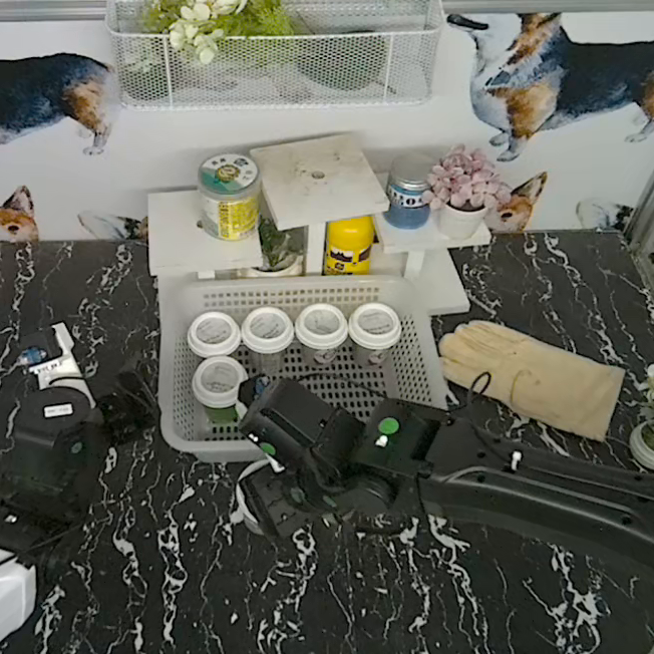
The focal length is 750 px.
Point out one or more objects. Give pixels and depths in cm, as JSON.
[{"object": "white plastic perforated basket", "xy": [414, 375], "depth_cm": 98.7}, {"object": "small green plant under shelf", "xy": [279, 247], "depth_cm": 112.4}, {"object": "yellow jar on shelf", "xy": [349, 245], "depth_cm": 109.9}, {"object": "beige work glove", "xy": [513, 363], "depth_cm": 107.7}]
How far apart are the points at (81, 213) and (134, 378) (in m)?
0.558
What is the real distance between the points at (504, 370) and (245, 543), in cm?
44.1
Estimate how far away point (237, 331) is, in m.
1.019
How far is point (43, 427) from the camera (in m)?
0.618
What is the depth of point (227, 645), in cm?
83.4
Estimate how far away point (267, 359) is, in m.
1.032
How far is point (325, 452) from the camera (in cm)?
60.2
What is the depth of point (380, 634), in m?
0.843
